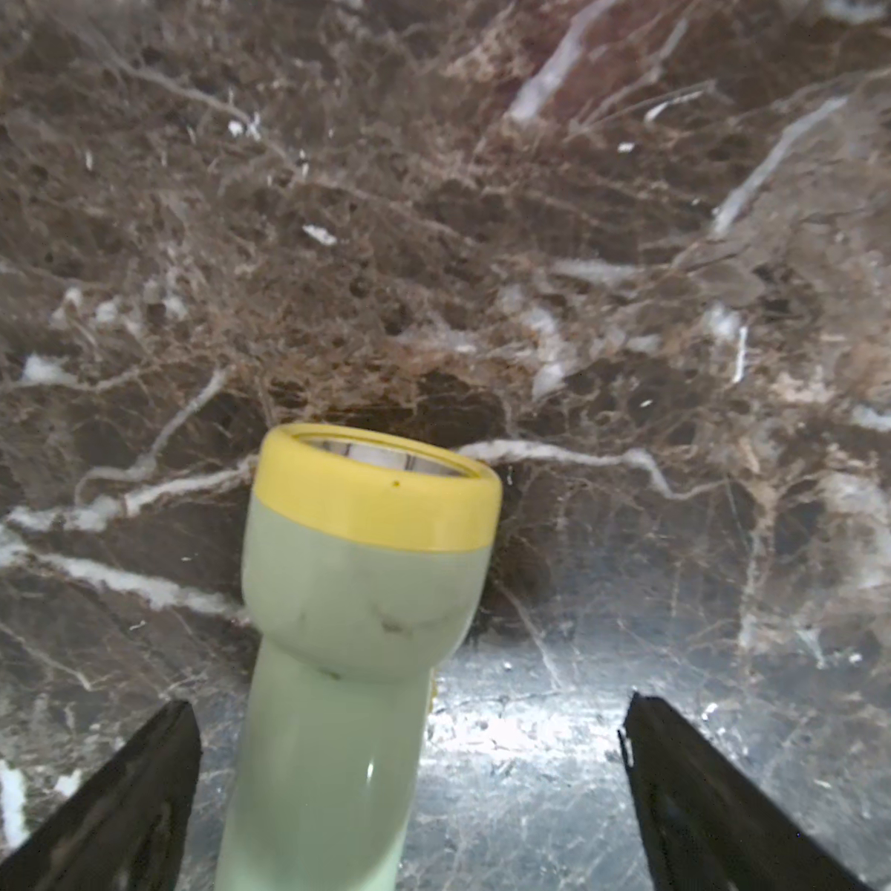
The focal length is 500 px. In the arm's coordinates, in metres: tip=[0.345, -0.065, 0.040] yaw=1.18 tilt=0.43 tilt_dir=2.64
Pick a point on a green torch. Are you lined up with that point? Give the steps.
Green torch: at (353, 618)
Spot straight below the gripper: (411, 727)
Offset right in the image ~ -0.011 m
Offset up in the image ~ 0.026 m
Image right, in the arm's axes = (cos(yaw), sin(yaw)) = (cos(1.18), sin(1.18)) = (0.381, 0.925)
Image up, in the arm's axes = (-sin(yaw), cos(yaw)) = (-0.925, 0.381)
Move = offset right * image right + offset up * image up = -0.011 * (0.381, 0.925) + 0.026 * (-0.925, 0.381) = (-0.028, 0.000) m
Target = tip + move = (0.345, -0.065) + (-0.028, 0.000) = (0.317, -0.065) m
Distance to move = sqrt((-0.028)**2 + 0.000**2) = 0.028 m
Lined up (within 0.02 m)? 0.028 >= 0.02, so no
